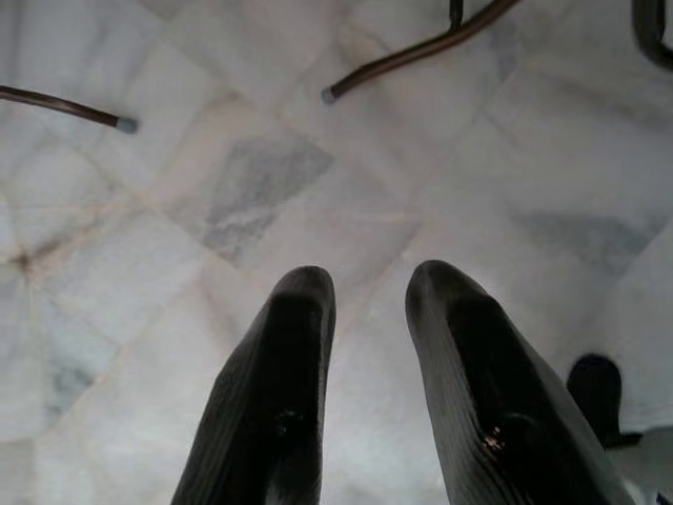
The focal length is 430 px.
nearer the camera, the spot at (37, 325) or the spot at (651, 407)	the spot at (651, 407)
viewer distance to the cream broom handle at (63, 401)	not in frame
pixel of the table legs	(420, 47)
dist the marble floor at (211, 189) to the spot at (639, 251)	683 millimeters
